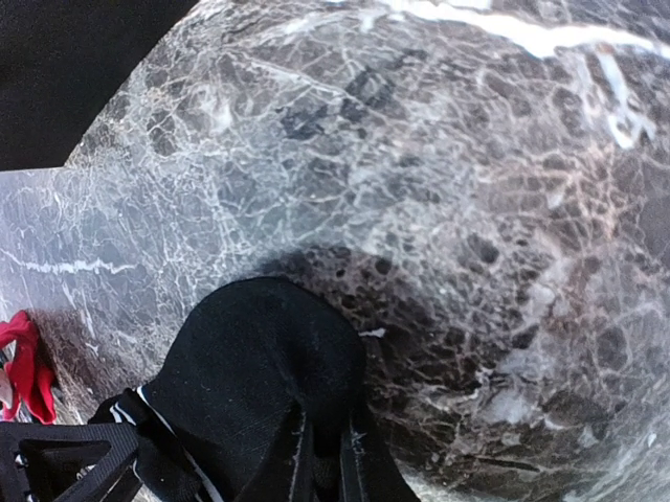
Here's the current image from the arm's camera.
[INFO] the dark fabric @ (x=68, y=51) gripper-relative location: left: 8.5 cm; up: 11.0 cm; forward: 4.2 cm
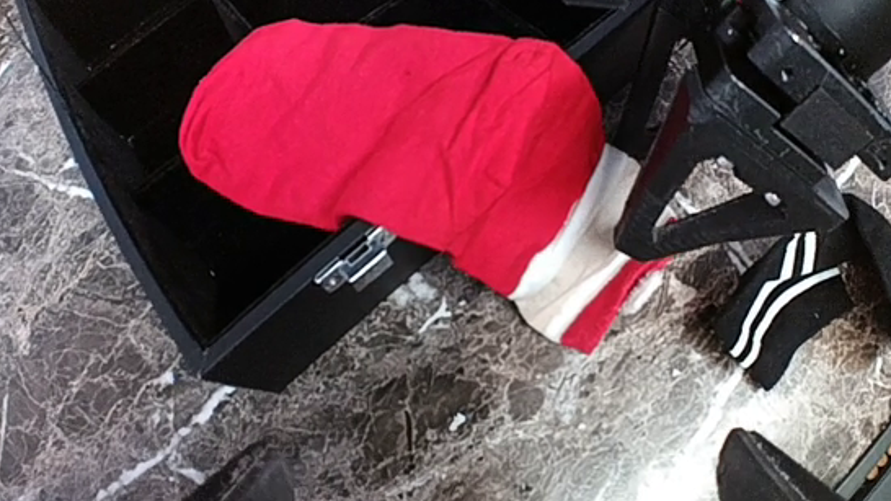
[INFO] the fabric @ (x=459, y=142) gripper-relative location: left: 1.3 cm; up: 2.9 cm; forward: 9.5 cm
